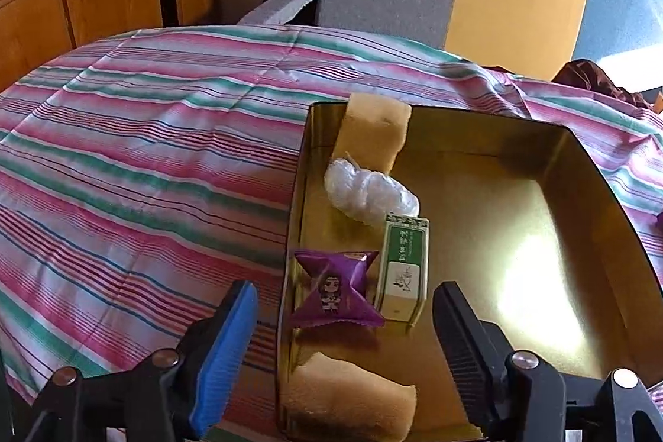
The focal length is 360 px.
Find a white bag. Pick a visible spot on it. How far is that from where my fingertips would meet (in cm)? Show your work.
Where the fingertips would meet: at (341, 285), depth ≈ 13.1 cm
White bag: at (369, 189), depth ≈ 27.0 cm
Forward = object depth − fingertip depth = 27.0 − 13.1 = 13.9 cm
Right of the fingertips ≈ 2.1 cm
Down from the fingertips ≈ -3.6 cm
Straight-line distance = √(forward² + right² + down²) = √(13.9² + 2.1² + (-3.6)²) = 14.5 cm
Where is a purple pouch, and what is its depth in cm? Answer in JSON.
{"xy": [334, 295], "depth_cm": 20.8}
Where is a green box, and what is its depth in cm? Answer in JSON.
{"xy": [405, 268], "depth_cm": 22.2}
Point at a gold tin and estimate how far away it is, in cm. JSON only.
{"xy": [600, 192], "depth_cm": 27.6}
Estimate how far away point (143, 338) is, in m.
0.20
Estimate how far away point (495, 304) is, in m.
0.24
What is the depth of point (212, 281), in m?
0.24
